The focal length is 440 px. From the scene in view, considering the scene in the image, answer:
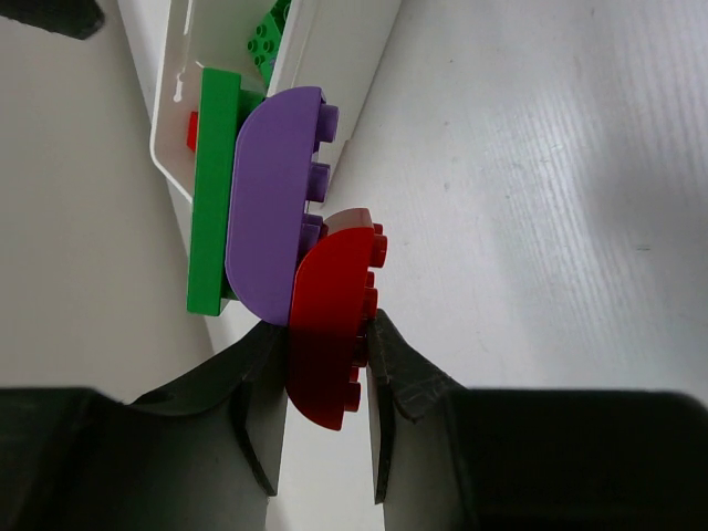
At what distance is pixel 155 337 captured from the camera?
551 mm

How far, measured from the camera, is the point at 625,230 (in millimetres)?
231

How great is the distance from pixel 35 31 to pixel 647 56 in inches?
25.09

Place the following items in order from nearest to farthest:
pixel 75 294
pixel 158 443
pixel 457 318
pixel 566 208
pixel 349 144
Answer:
pixel 158 443
pixel 566 208
pixel 457 318
pixel 349 144
pixel 75 294

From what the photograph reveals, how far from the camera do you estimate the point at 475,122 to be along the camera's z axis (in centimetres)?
27.5

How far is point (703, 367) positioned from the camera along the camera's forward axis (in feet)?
0.719

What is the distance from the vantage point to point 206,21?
0.340 meters

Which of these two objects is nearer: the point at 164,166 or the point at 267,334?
the point at 267,334

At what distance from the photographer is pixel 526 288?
0.898ft

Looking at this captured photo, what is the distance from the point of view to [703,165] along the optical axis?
0.204m

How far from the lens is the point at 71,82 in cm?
53.8

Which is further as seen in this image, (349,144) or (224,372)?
(349,144)

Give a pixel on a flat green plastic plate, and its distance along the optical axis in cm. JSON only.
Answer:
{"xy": [211, 188], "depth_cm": 11.1}

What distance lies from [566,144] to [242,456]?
0.241m

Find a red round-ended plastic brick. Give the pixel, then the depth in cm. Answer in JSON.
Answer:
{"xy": [332, 277], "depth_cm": 11.6}

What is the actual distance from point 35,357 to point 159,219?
218 mm

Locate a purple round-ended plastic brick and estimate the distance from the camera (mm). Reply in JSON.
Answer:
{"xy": [277, 200], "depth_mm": 111}

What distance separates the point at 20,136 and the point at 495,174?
524 millimetres

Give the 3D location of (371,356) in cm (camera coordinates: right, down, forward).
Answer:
(0.6, 2.0, 10.0)

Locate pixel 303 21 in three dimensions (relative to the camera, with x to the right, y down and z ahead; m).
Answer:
(-0.024, -0.140, 0.244)
